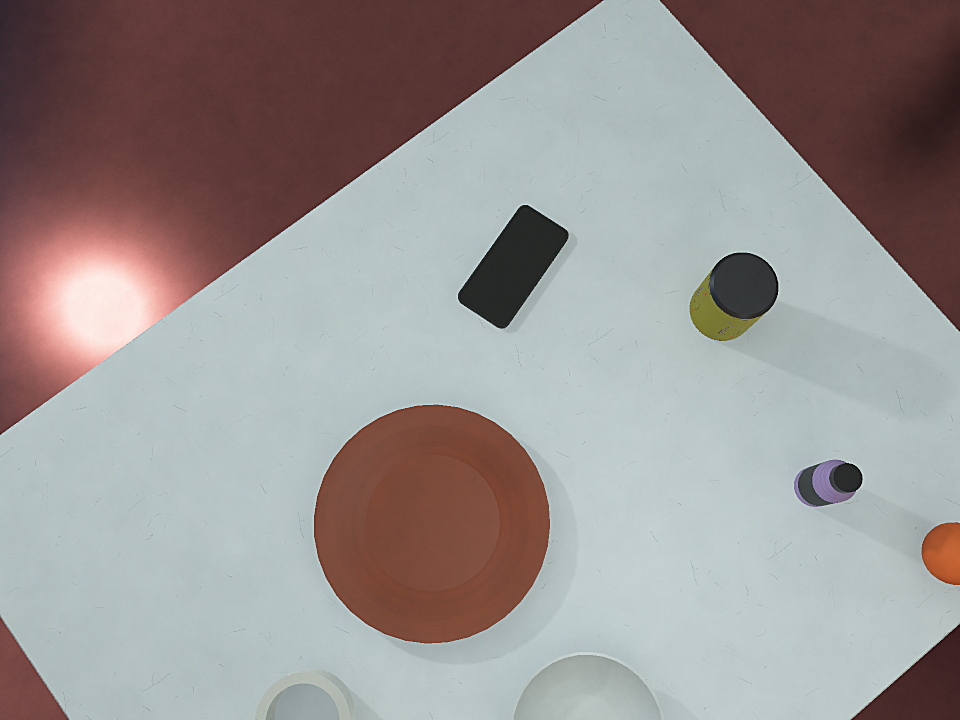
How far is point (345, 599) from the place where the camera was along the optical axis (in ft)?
3.606

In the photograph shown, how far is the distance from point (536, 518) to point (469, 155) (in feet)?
1.446

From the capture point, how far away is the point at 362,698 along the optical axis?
43.19 inches

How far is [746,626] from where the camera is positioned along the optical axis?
3.659 feet

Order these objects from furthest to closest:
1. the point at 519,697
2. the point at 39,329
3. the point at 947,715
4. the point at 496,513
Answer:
the point at 39,329, the point at 947,715, the point at 496,513, the point at 519,697

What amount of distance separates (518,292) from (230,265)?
1071mm

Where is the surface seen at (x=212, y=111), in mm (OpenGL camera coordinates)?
(-568, 528, -2164)

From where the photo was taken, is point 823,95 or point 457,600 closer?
point 457,600

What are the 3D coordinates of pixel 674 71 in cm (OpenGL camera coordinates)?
(23.9, 35.5, -125.3)

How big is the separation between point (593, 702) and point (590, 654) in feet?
0.194

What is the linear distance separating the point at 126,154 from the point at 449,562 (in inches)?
55.25

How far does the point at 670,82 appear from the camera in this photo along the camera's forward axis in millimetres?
1250

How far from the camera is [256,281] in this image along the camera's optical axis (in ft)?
3.917

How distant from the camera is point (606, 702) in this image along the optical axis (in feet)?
3.589

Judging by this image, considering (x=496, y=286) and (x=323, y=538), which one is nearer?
(x=323, y=538)

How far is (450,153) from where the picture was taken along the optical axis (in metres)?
1.229

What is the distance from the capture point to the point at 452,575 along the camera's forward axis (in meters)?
1.121
